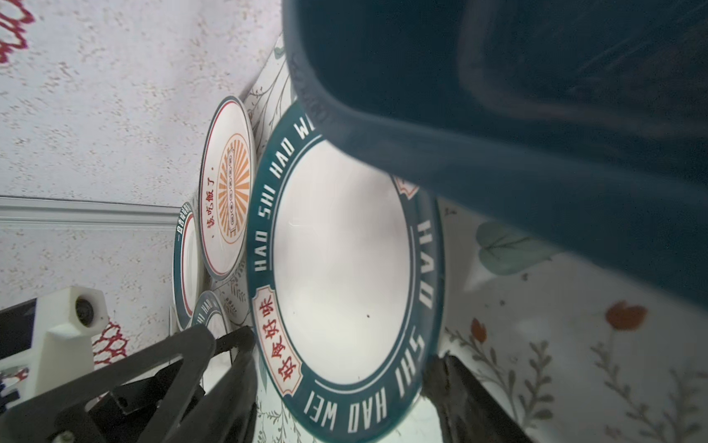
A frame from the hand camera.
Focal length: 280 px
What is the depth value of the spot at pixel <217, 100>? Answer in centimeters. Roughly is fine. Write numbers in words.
Thirty-five centimetres.
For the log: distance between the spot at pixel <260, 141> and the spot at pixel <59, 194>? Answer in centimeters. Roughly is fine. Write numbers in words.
Forty-six centimetres.
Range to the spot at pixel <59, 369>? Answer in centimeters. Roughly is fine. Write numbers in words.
Seventeen centimetres.
